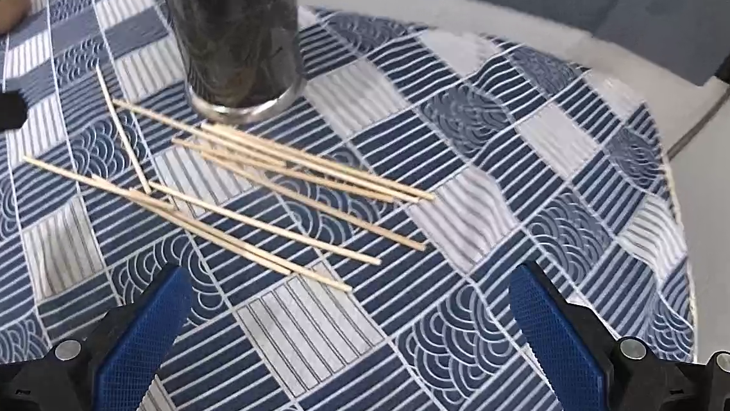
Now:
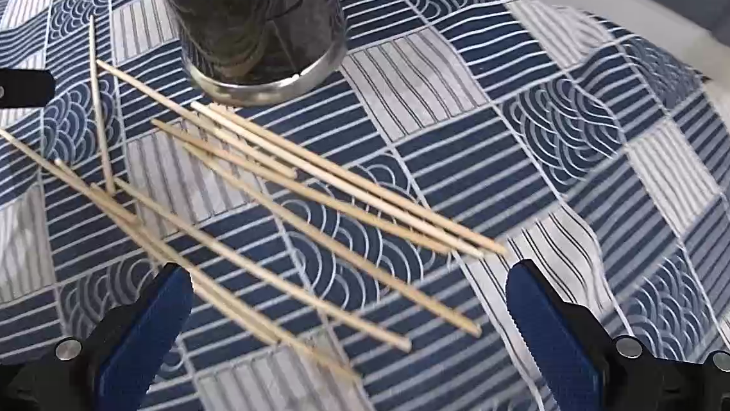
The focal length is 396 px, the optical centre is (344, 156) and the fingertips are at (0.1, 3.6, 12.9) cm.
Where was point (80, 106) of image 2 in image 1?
[105, 135]
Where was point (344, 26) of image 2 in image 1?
[302, 64]
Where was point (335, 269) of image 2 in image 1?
[321, 221]
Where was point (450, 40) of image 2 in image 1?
[379, 67]
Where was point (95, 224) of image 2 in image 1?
[136, 217]
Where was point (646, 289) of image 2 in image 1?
[544, 215]
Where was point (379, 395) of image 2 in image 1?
[365, 300]
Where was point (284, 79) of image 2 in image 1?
[266, 103]
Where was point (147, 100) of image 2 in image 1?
[164, 126]
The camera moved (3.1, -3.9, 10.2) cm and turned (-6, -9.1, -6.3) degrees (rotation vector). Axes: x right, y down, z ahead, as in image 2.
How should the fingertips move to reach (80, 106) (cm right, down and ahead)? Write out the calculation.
In image 1: (105, 135)
Lens distortion: too large to triangulate
Depth ≈ 24.2 cm
Right of the camera ≈ -19.4 cm
Down from the camera ≈ -3.7 cm
From the fingertips = (right, down, depth) − fingertips = (-19.4, -3.7, 24.2) − (0.1, 3.6, 12.9) = (-19.5, -7.3, 11.3) cm
Between the fingers? no
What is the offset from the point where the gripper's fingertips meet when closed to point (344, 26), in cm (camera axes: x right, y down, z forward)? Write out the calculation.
In image 1: (302, 64)
Lens distortion: small
Corrected for the turn = (302, 64) rotated by (6, 9.1, 6.3) degrees = (378, 19)
Shift in x = 378 − 344 = 34 px
Pixels from centre = 378 − 344 = 34 px
Depth = (focal length × move right − pixels from centre × move ahead) / shift = (396 × 3.1 − 34 × 10.2) / 34 = (1227.6 − 346.8) / 34 = 880.8 / 34 = 25.9 cm
Right of the camera ≈ 0.0 cm
Down from the camera ≈ -8.9 cm
From the fingertips = (right, down, depth) − fingertips = (0.0, -8.9, 25.9) − (0.1, 3.6, 12.9) = (-0.1, -12.5, 13.0) cm
Between the fingers? no
